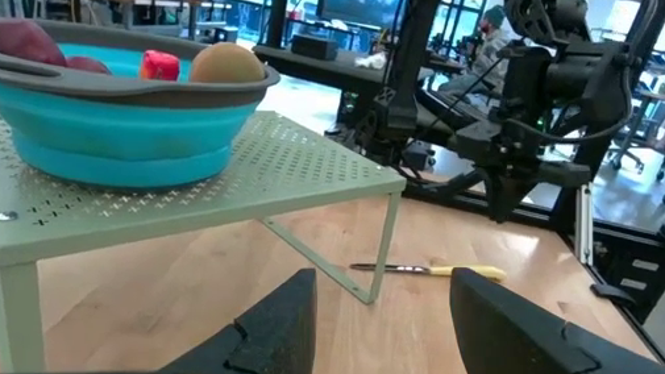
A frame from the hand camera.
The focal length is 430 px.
The distance from the camera to the dark red ball at (15, 40) is 10 in.
Relative to the camera, the spot at pixel (163, 318) sits at a depth of 15 in.
The photo places the spot at pixel (0, 49) at a depth of 10 in.
The table at (386, 323) and the spot at pixel (99, 196) differ in depth, and the closer of them is the spot at pixel (99, 196).
Comparing how far the spot at pixel (154, 316) and the spot at pixel (522, 120) are from the camera, the farther is the spot at pixel (522, 120).
Between the spot at pixel (271, 41) and the spot at pixel (519, 316), the more distant from the lens is the spot at pixel (271, 41).
